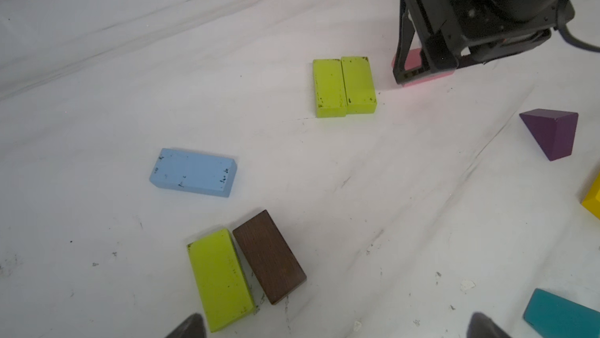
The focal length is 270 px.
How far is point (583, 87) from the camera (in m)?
0.32
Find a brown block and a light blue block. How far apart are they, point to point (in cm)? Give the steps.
Brown block: at (269, 256), depth ≈ 19.8 cm
Light blue block: at (193, 171), depth ≈ 22.0 cm
Offset across the image ≈ 9.0 cm
Depth offset = 22.0 − 19.8 = 2.2 cm
Distance = √(offset across the image² + depth offset²) = √(9.0² + 2.2²) = 9.3 cm
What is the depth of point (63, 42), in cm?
27.8
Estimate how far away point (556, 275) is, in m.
0.23
